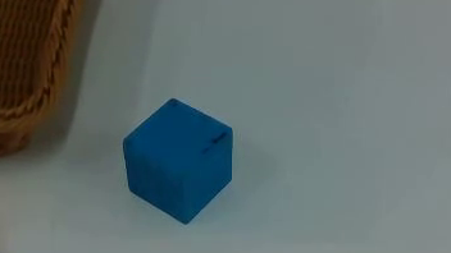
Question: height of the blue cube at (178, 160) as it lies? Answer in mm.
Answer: About 50 mm

